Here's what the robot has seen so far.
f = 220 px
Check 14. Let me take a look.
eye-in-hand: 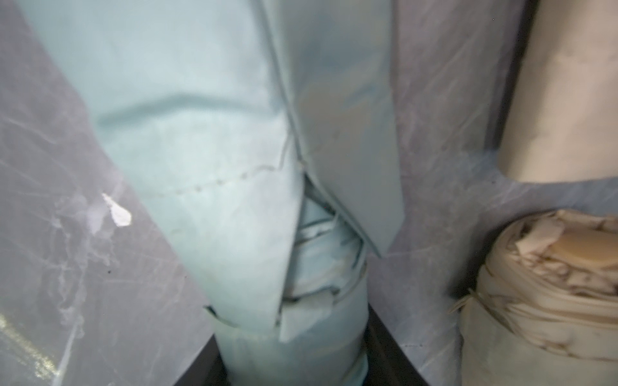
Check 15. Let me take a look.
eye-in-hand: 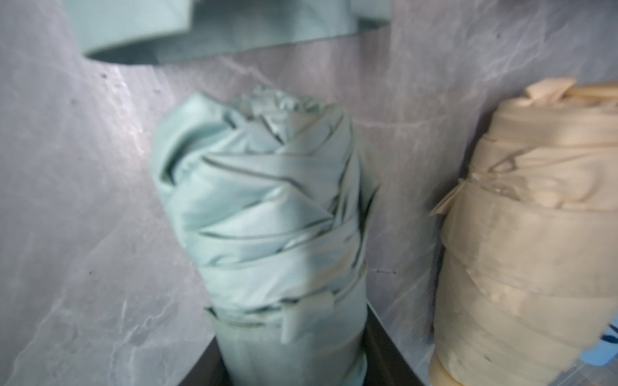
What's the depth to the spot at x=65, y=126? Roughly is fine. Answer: approximately 66 millimetres
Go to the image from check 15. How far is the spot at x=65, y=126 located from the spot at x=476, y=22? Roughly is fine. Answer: approximately 140 millimetres
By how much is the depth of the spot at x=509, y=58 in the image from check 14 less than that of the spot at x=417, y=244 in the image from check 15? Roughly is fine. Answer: 36 millimetres
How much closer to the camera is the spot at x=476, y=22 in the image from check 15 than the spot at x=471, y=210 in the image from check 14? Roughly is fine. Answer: 24 millimetres
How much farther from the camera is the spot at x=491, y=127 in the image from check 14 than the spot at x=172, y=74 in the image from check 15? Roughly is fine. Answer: 21 millimetres
